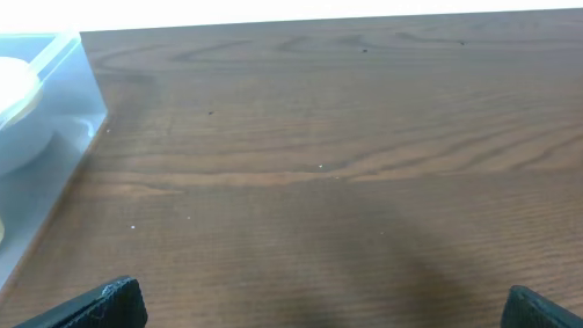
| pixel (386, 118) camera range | 379 millimeters |
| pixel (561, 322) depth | 68 millimeters |
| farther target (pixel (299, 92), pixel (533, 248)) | pixel (299, 92) |
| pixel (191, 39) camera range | 546 millimeters |
